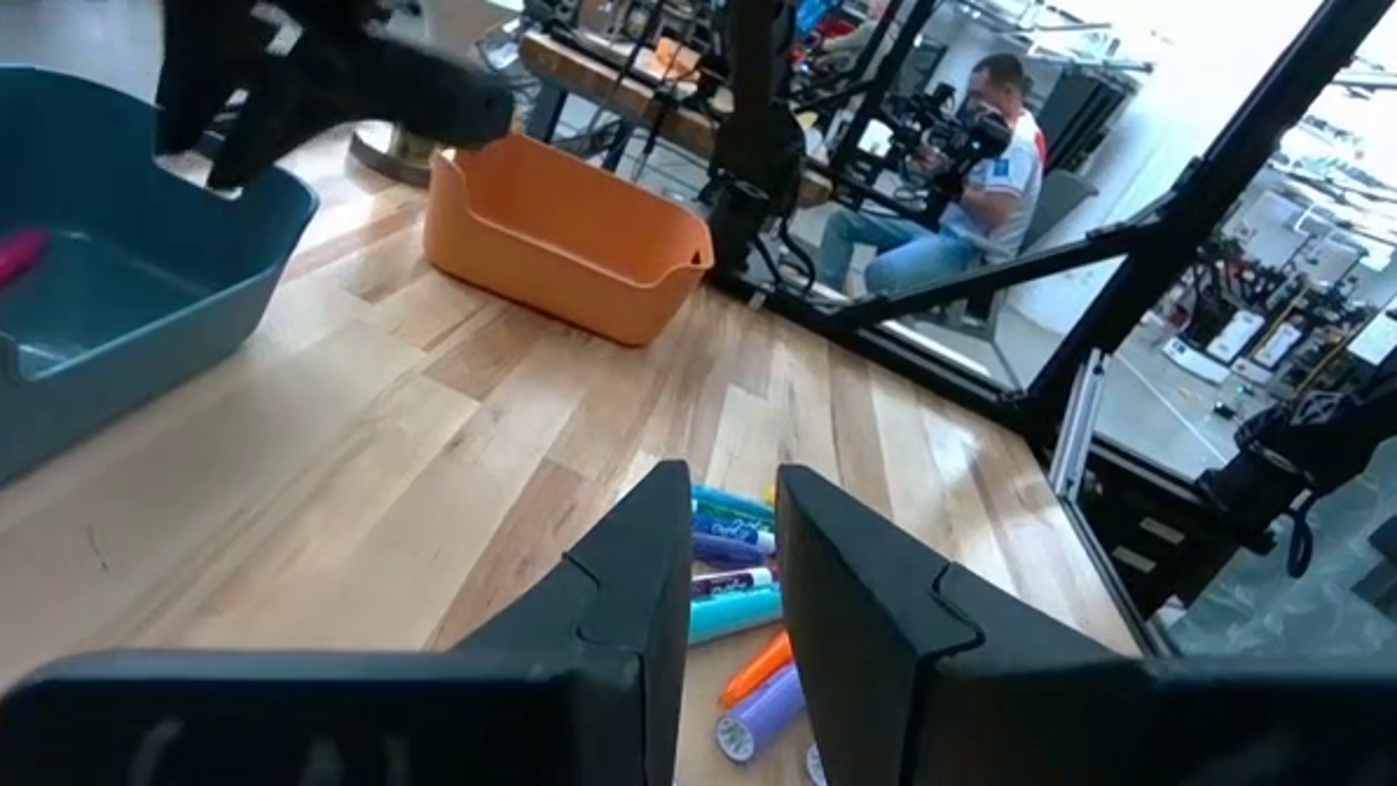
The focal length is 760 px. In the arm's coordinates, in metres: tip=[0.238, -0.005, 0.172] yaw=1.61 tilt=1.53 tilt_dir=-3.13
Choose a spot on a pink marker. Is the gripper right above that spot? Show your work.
Pink marker: at (8, 258)
Spot straight below the gripper: below the picture
Error right in the picture ~ -0.266 m
Error up in the picture ~ 0.233 m
Picture right, in the arm's axes = (cos(yaw), sin(yaw)) = (cos(1.61), sin(1.61)) = (-0.039, 0.999)
Picture up, in the arm's axes = (-sin(yaw), cos(yaw)) = (-0.999, -0.039)
Move = error right * picture right + error up * picture up = -0.266 * (-0.039, 0.999) + 0.233 * (-0.999, -0.039) = (-0.222, -0.275) m
Goal = tip + move = (0.238, -0.005) + (-0.222, -0.275) = (0.016, -0.280) m
Distance to move = sqrt((-0.222)**2 + (-0.275)**2) = 0.353 m
Lined up (within 0.02 m)? 0.353 >= 0.02, so no
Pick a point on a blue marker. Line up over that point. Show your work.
Blue marker: at (714, 527)
Spot straight below the gripper: below the picture
Error right in the picture ~ 0.083 m
Error up in the picture ~ 0.241 m
Picture right, in the arm's axes = (cos(yaw), sin(yaw)) = (cos(1.61), sin(1.61)) = (-0.039, 0.999)
Picture up, in the arm's axes = (-sin(yaw), cos(yaw)) = (-0.999, -0.039)
Move = error right * picture right + error up * picture up = 0.083 * (-0.039, 0.999) + 0.241 * (-0.999, -0.039) = (-0.244, 0.074) m
Goal = tip + move = (0.238, -0.005) + (-0.244, 0.074) = (-0.006, 0.069) m
Distance to move = sqrt((-0.244)**2 + 0.074**2) = 0.255 m
Lined up before moving (within 0.02 m)? 0.255 >= 0.02, so no
